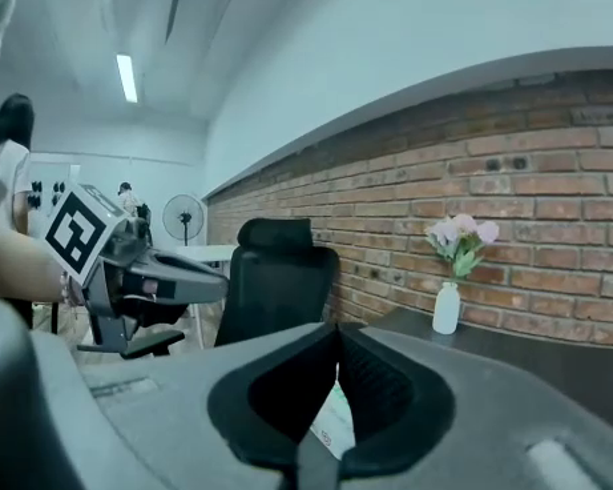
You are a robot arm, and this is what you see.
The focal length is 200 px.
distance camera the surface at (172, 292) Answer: around 18.1 centimeters
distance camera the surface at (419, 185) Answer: around 55.7 centimeters
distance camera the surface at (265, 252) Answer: around 93.6 centimeters
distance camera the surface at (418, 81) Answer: around 38.9 centimeters
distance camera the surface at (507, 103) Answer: around 29.4 centimeters
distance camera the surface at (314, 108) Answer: around 77.5 centimeters
